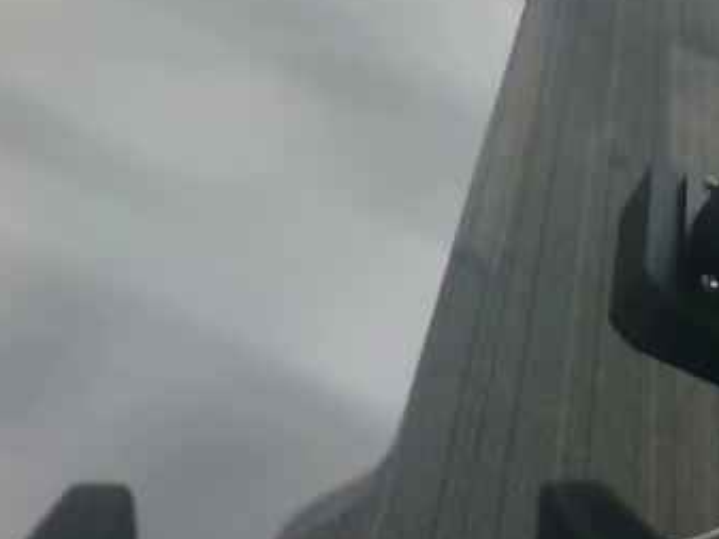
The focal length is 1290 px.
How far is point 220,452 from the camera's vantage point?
342 millimetres

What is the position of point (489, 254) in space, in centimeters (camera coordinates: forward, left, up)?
(137.6, -13.7, 1.6)

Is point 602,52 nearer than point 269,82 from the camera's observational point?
No

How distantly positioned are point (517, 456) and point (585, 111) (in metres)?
0.581

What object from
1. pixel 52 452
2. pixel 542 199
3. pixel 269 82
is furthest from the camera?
pixel 542 199

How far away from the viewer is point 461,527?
1124 mm

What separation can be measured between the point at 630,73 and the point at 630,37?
0.293ft

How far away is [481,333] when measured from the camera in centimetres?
129.2

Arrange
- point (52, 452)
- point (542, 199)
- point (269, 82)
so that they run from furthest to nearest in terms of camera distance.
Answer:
1. point (542, 199)
2. point (269, 82)
3. point (52, 452)

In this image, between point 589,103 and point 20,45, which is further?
point 589,103

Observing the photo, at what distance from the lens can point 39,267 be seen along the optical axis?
360 mm

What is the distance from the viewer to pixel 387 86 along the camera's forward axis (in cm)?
46.7

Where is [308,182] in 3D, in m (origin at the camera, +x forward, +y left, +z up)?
(0.419, 0.017, 0.028)

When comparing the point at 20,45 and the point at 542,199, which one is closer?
the point at 20,45

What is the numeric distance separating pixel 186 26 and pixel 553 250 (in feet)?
3.305

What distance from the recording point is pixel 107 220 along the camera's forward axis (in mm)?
379

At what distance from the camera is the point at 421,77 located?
1.570ft

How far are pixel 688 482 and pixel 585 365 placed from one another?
0.144 meters

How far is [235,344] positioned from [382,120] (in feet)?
0.402

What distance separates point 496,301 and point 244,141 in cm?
92.9

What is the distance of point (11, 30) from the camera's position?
417mm

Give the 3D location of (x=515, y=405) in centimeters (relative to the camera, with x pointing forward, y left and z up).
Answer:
(124.1, -14.6, -12.8)

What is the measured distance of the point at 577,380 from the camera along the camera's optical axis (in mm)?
1294
